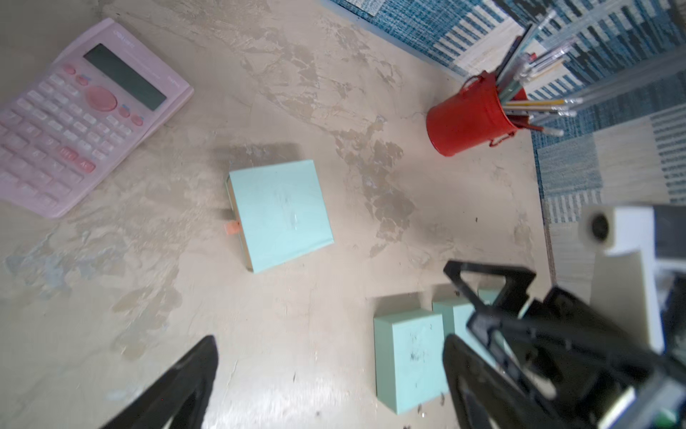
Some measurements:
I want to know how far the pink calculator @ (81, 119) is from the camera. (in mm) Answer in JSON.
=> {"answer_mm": 185}
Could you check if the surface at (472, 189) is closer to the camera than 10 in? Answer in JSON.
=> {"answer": false}
